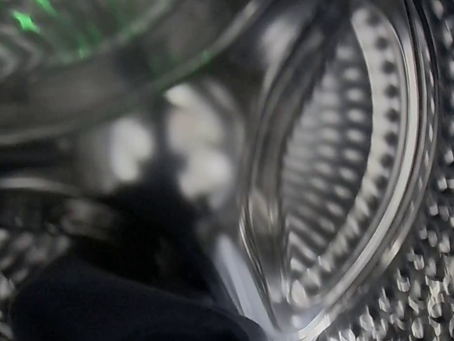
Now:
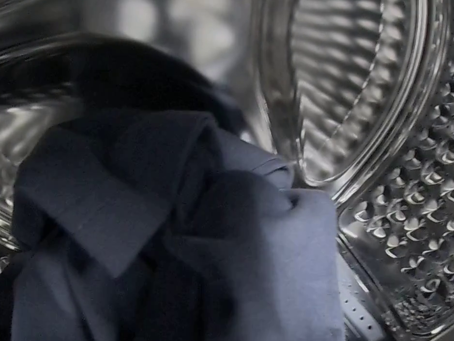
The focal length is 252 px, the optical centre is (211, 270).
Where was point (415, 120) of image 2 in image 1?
[401, 240]
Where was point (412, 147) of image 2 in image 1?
[397, 267]
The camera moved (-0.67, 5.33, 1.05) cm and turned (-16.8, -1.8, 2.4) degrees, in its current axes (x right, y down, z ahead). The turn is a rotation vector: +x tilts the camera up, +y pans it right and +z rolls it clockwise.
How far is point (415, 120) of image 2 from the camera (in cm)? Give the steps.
Same point in image 1: (401, 240)
Lens distortion: too large to triangulate
Depth ~ 20.0 cm
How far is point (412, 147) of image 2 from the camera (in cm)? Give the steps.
Same point in image 1: (397, 267)
Lens distortion: too large to triangulate
Depth ~ 21.0 cm
